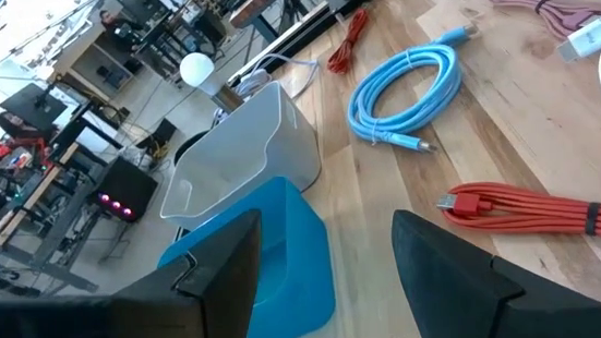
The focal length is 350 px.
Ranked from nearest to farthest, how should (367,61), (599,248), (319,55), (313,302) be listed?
(599,248)
(313,302)
(367,61)
(319,55)

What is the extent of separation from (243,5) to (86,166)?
279.9cm

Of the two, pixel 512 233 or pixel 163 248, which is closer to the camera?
pixel 512 233

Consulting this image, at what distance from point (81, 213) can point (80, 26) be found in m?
2.78

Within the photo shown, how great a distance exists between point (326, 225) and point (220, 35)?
18.957 ft

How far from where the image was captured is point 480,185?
253mm

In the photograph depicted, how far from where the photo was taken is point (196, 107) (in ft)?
15.57

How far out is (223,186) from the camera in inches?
21.04

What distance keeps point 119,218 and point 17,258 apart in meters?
0.83

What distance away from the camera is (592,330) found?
43 mm

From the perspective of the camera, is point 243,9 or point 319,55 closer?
point 319,55

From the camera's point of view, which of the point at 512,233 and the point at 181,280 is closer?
the point at 181,280

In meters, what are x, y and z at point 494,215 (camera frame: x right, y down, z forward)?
(0.132, 0.031, 0.237)

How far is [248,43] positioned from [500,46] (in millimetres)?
4790

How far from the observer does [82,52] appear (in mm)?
4740

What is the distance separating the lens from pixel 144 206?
138.69 inches

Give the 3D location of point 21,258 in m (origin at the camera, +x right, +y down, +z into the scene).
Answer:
(-2.307, 0.743, 2.905)

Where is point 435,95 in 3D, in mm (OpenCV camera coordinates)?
(129, -70, 335)

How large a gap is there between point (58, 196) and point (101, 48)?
2.44 m

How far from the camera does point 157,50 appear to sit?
5177mm

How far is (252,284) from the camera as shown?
0.285 ft

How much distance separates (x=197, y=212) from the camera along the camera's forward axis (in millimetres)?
483

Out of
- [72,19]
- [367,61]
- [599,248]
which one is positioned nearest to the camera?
[599,248]
